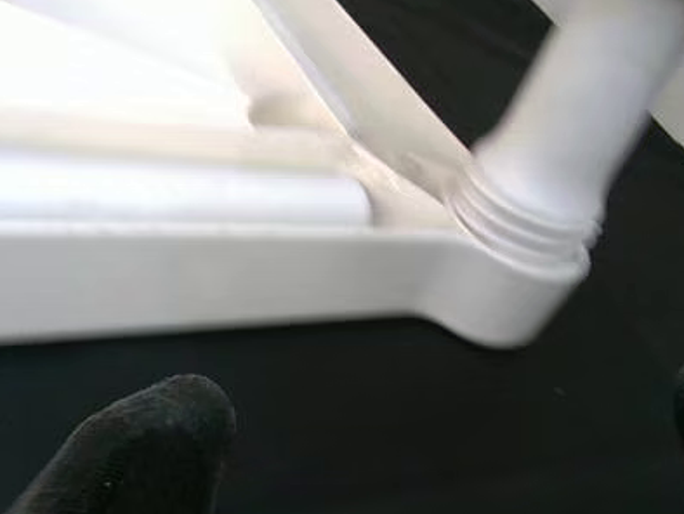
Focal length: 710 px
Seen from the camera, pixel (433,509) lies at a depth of 182 mm.
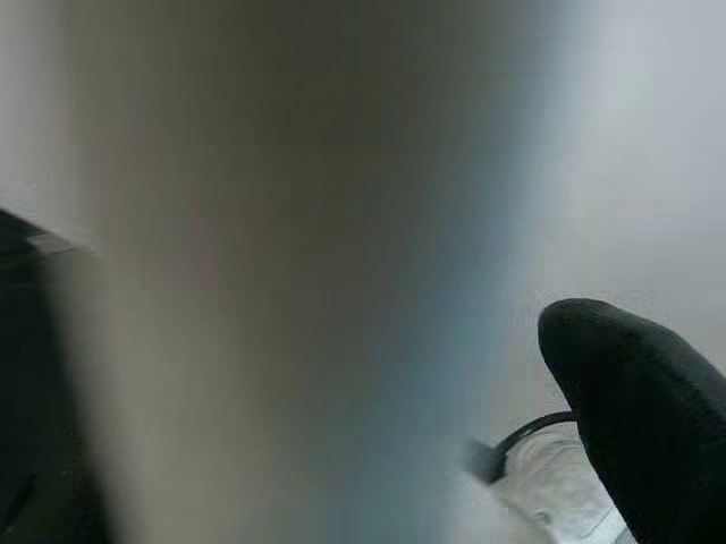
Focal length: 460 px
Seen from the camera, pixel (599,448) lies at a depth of 80 mm.
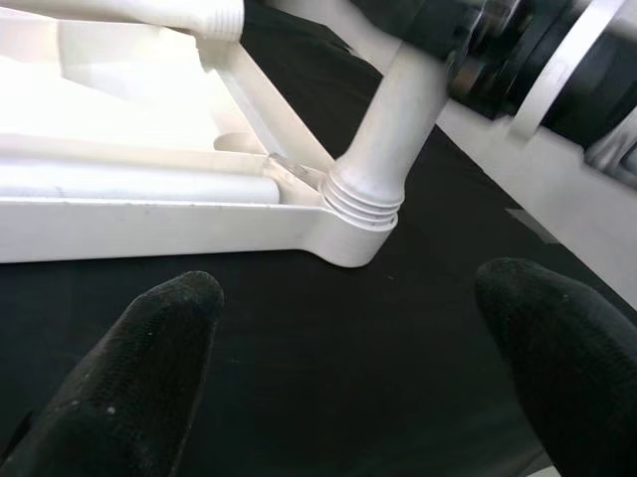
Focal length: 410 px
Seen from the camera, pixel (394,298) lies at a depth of 257 mm.
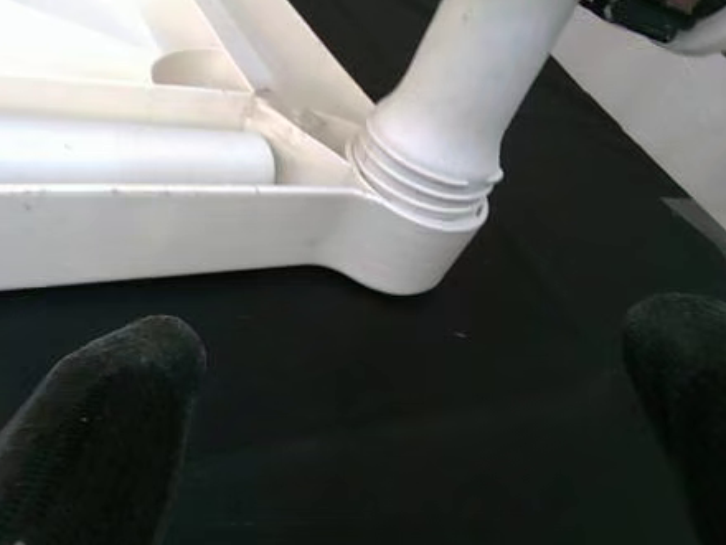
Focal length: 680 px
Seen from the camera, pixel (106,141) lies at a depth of 189 mm.
